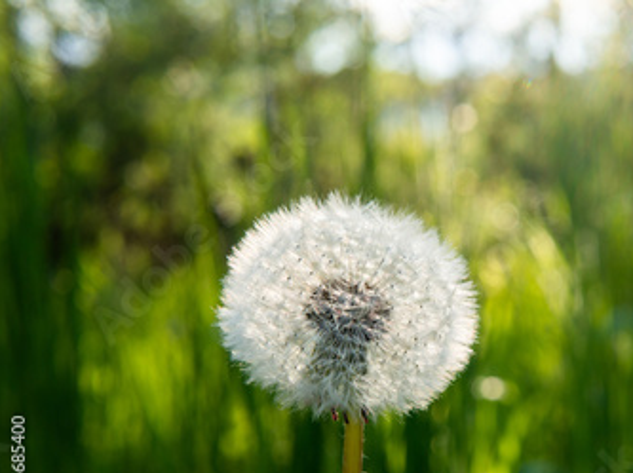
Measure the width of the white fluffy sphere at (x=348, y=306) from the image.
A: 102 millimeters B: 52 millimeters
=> B: 52 millimeters
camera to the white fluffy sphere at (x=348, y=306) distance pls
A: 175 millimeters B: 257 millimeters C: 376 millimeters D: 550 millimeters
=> B: 257 millimeters
